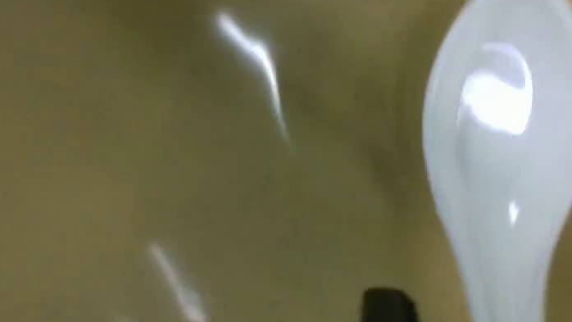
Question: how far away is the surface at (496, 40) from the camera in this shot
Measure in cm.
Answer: approx. 20cm

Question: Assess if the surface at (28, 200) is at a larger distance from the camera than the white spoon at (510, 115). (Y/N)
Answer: N

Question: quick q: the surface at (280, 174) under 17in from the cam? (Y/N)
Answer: Y

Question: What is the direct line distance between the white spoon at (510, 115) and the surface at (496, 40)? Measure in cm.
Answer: approx. 2cm

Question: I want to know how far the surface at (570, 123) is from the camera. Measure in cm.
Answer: approx. 20cm

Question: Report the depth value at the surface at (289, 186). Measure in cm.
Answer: approx. 20cm

